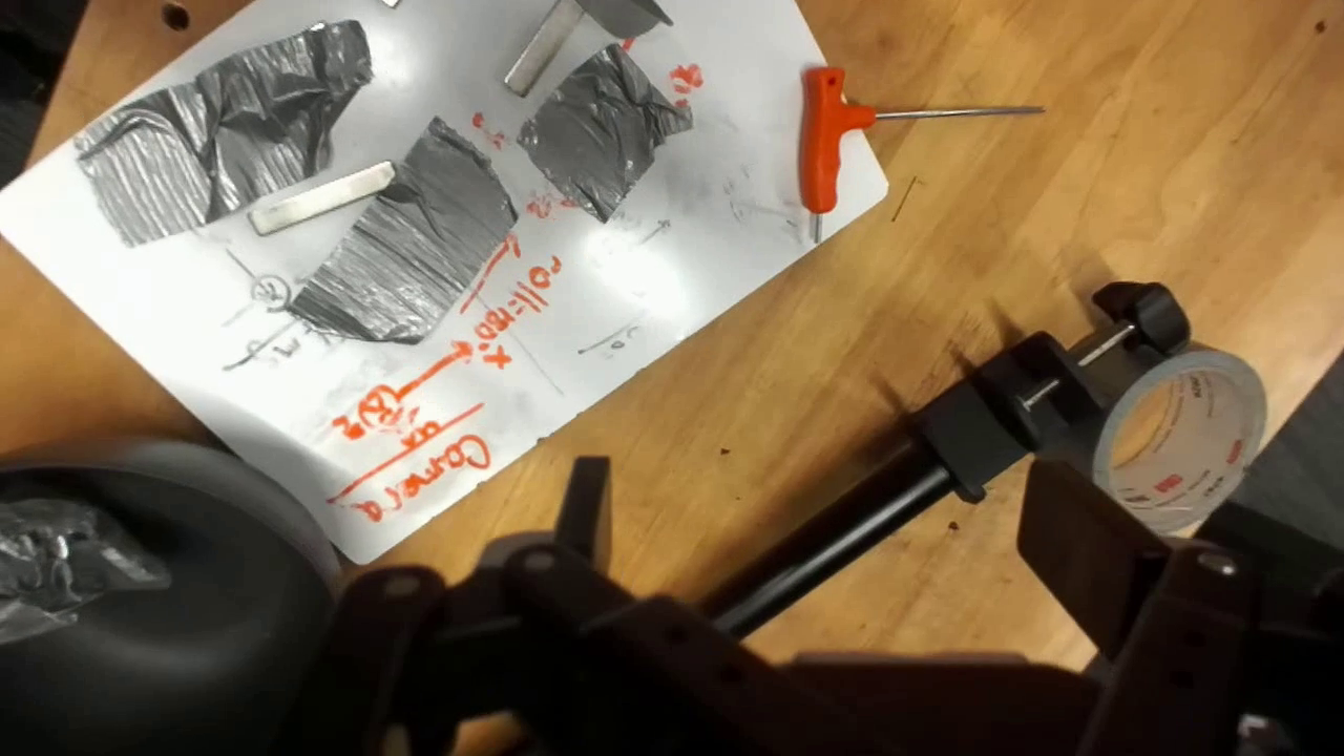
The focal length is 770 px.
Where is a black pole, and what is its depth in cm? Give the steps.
Location: (907, 484)
Endpoints: (809, 520), (842, 566)
Apparent size = √((842 − 809)² + (566 − 520)²) = 57 px
True size ≈ 2.7 cm
Depth = focal length × true size ÷ apparent size = 770 × 2.7 ÷ 57 = 36.5 cm
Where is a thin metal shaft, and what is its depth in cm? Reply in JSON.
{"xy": [953, 111], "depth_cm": 34.5}
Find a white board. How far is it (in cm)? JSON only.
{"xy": [646, 274], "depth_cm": 34.0}
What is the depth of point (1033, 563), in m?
0.16
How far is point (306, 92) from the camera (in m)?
0.29
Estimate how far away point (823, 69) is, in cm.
31.6
